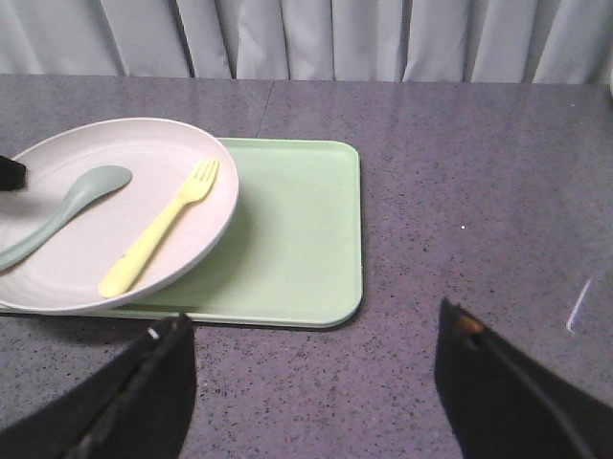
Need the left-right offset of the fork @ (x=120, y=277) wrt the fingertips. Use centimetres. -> 16.1 cm to the left
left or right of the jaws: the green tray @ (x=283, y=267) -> left
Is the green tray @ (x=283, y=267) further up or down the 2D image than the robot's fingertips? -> up
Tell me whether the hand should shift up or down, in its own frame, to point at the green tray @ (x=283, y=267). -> down
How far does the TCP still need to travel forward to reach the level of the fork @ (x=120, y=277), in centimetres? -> about 26.1 cm
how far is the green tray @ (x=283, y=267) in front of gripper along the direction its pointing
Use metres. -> about 0.273 m
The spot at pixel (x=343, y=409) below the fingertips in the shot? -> yes
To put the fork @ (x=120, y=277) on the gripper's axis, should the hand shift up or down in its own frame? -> down
